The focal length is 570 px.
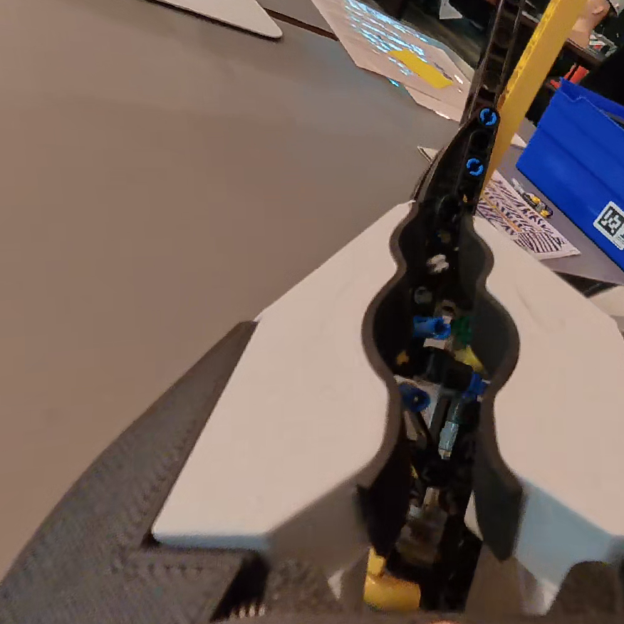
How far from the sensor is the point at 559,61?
2561mm

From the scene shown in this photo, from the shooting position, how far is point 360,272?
10.9 centimetres

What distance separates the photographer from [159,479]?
7.8 centimetres

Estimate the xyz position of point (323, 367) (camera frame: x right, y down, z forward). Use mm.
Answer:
(3, 8, 90)

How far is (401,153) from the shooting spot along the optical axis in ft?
1.50

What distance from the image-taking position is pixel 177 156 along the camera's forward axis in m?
0.32

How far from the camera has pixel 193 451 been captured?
8.1 cm

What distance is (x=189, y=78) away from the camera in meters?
0.39

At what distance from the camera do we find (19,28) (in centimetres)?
34.3

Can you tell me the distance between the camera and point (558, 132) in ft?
1.73

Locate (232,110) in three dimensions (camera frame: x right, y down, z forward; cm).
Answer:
(-4.4, -13.2, 38.2)
